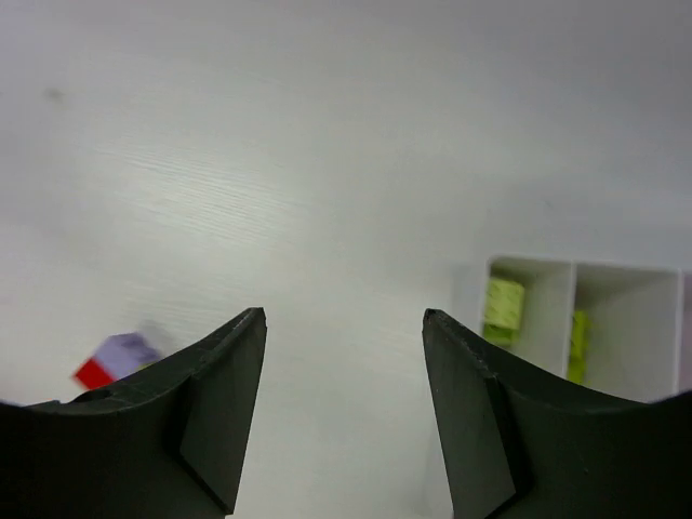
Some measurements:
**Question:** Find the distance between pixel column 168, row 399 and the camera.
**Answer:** It's 7.4 centimetres away.

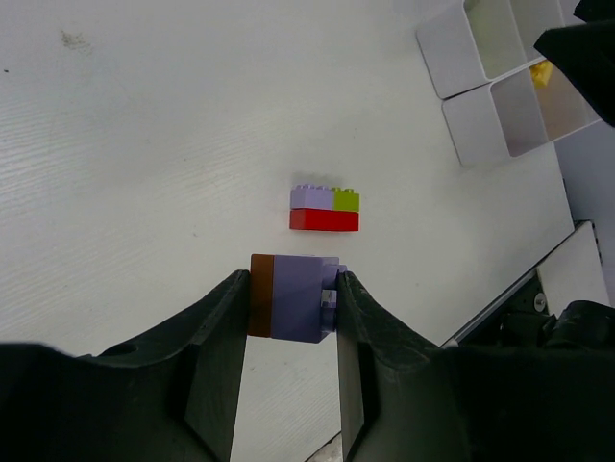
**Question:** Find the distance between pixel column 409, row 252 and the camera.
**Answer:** It's 45.7 centimetres away.

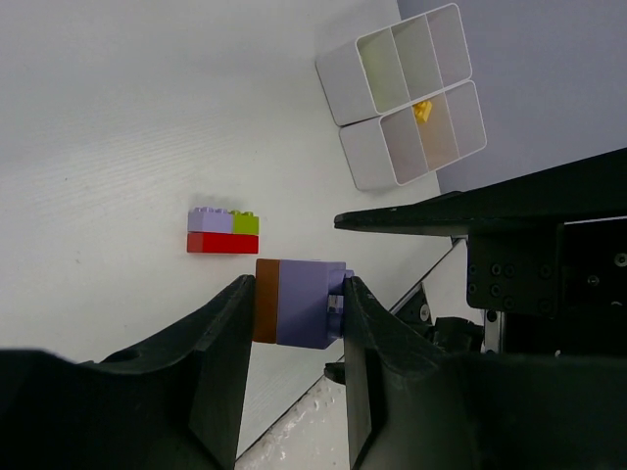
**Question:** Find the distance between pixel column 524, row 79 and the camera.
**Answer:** It's 60.0 centimetres away.

